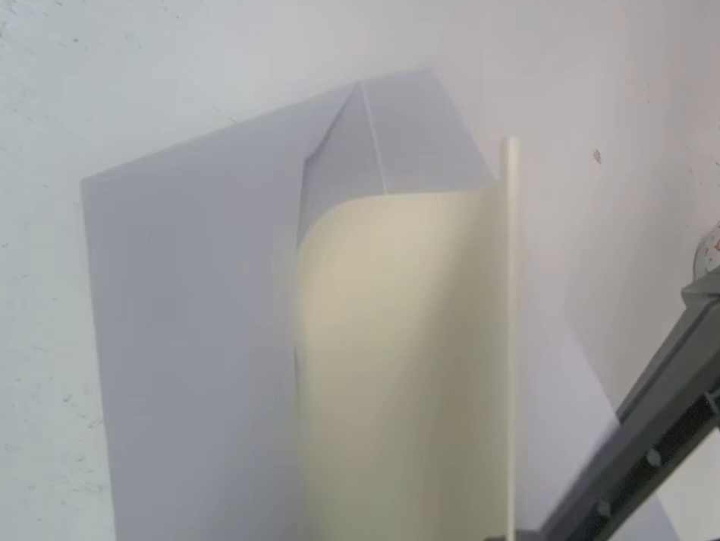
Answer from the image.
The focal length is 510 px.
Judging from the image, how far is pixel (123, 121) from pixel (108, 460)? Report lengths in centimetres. 12.3 cm
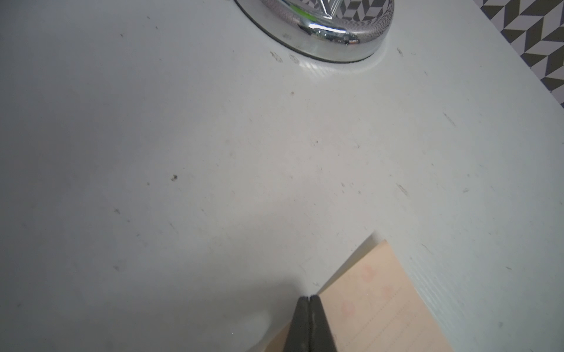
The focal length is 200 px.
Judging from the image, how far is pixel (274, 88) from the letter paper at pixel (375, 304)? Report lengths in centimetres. 13.8 cm
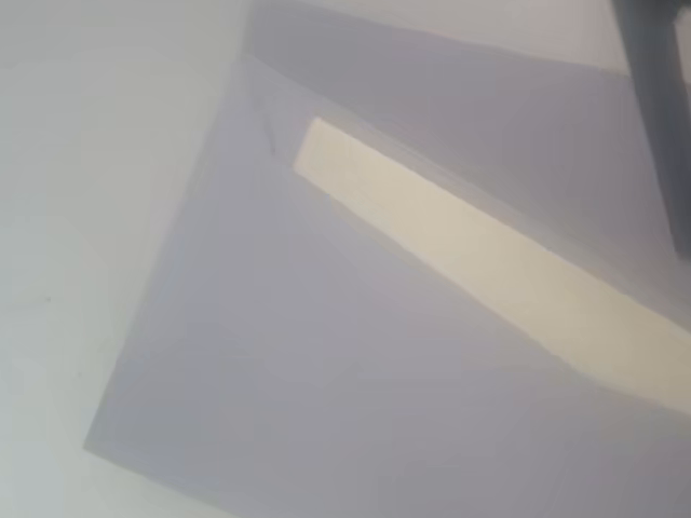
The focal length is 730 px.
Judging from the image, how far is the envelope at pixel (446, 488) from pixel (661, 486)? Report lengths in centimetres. 7.5 cm
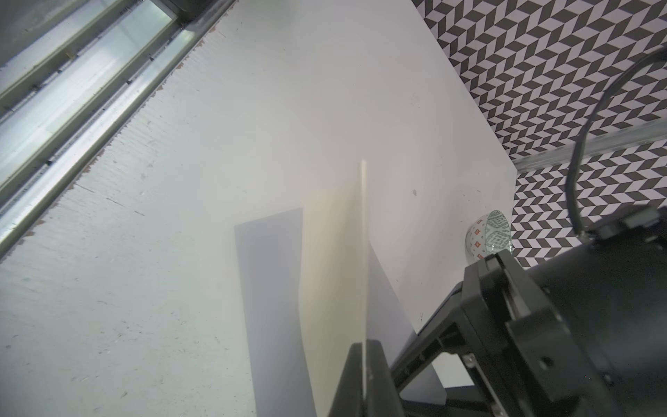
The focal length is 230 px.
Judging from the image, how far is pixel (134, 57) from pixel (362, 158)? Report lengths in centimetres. 27.6 cm
